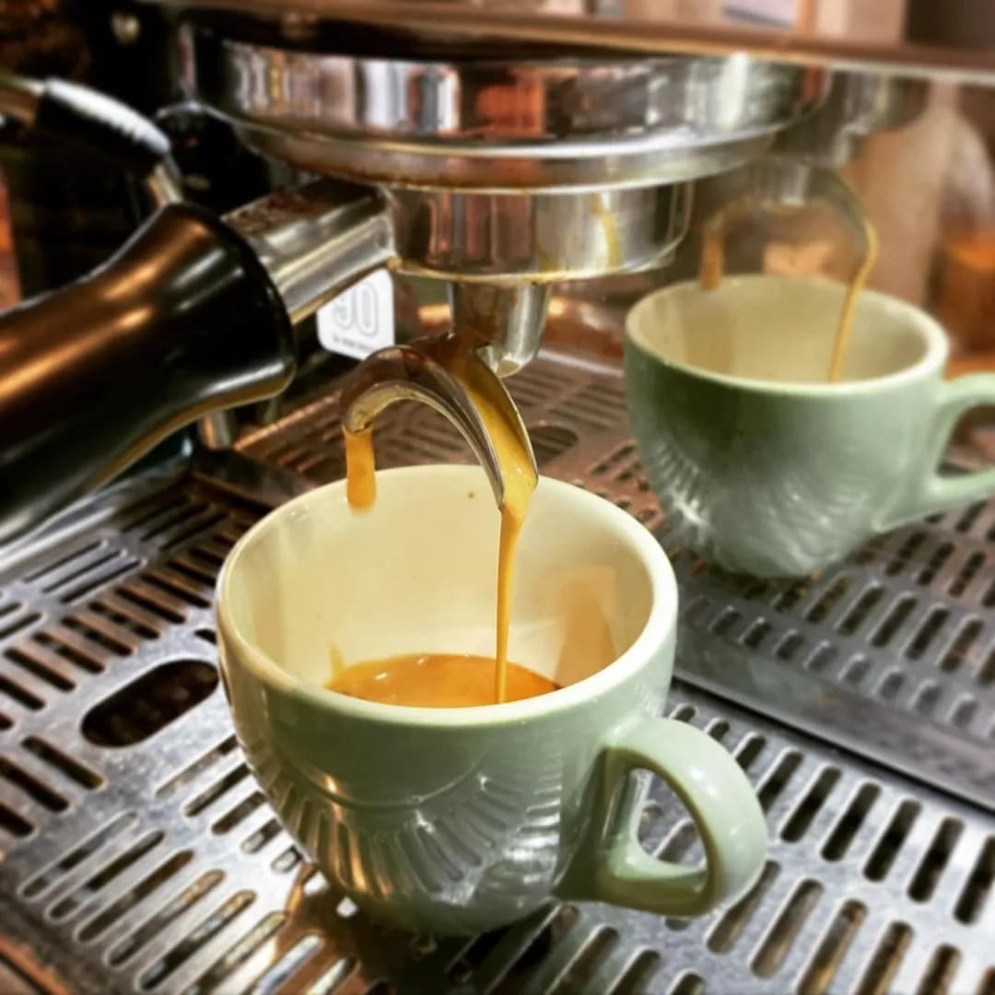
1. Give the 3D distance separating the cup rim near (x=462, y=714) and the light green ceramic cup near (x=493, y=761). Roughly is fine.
That's roughly 1 centimeter.
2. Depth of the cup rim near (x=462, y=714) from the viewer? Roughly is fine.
Looks like 33 centimeters.
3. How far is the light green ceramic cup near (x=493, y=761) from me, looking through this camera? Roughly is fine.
Depth: 34 centimeters.
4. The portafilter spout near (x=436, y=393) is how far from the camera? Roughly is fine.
34 centimeters or so.
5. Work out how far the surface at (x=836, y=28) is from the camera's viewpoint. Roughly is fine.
It's about 30 centimeters away.
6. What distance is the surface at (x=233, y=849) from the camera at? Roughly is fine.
39 centimeters from the camera.
